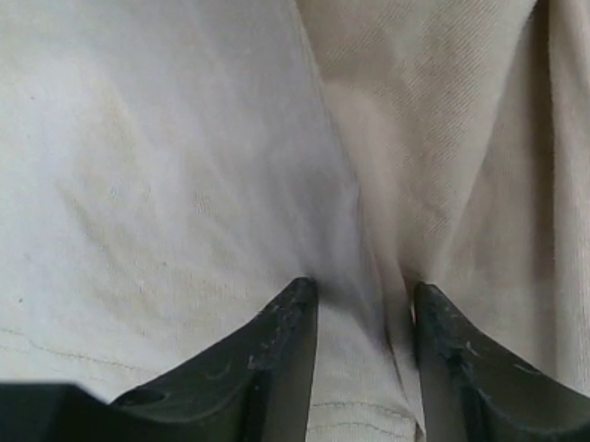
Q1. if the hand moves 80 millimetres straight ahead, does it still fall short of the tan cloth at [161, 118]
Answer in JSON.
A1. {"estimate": false}

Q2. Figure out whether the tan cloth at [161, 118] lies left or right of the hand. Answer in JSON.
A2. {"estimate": "left"}

